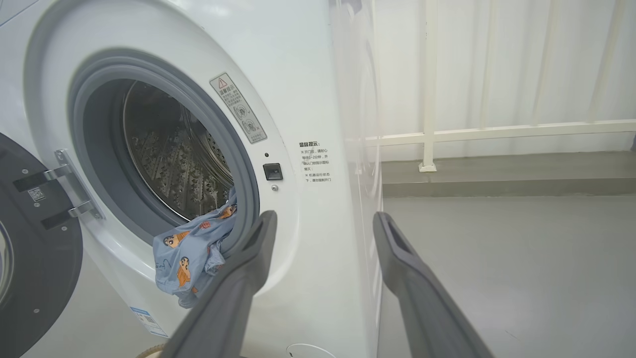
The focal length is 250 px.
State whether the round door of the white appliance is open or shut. Open
How far does the white railing located at 497,131 sit from the spot at 109,156, in mm? 1279
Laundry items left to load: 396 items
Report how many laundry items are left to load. There are 396 items left to load.
Straight-line distance, the spot at 169,217 to the spot at 351,168, in mm? 432
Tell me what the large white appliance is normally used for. It is normally used for washing clothes.
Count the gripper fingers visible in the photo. There are two gripper fingers visible.
What distance separates the spot at 169,217 from the camera, in mm? 509
